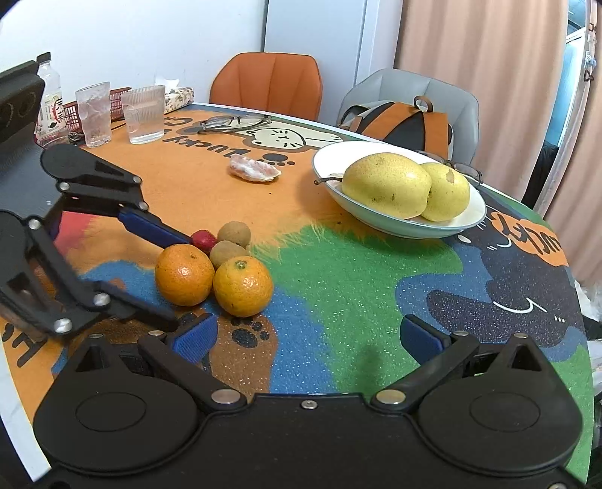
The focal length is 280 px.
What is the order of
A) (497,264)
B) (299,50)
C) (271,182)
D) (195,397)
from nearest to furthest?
(195,397)
(497,264)
(271,182)
(299,50)

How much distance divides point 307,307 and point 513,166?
5.025 ft

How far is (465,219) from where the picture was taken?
0.260 meters

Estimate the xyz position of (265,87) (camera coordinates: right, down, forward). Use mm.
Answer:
(-184, -683, 1041)

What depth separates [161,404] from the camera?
0.153 ft

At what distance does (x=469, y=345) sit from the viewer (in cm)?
7.8

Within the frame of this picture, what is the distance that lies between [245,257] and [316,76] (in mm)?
1053

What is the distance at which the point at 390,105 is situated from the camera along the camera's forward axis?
75.2cm

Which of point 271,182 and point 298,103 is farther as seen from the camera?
point 298,103

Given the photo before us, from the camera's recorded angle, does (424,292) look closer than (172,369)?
No

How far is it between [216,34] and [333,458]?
50.06 inches

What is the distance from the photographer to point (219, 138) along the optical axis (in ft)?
1.442

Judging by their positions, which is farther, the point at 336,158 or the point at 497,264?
the point at 336,158

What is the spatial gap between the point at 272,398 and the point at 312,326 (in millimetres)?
125

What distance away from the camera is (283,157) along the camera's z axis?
1.277 ft

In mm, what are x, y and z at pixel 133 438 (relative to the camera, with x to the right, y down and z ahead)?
(-32, 35, 35)

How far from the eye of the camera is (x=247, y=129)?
487mm

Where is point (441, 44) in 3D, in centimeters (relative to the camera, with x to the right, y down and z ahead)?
(68.0, -104.7, 103.5)

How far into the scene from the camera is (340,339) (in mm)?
173

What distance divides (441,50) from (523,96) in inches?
19.10

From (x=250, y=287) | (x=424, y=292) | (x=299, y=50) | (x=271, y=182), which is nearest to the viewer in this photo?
(x=250, y=287)

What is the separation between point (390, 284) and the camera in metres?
0.216

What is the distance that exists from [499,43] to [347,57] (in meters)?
0.835
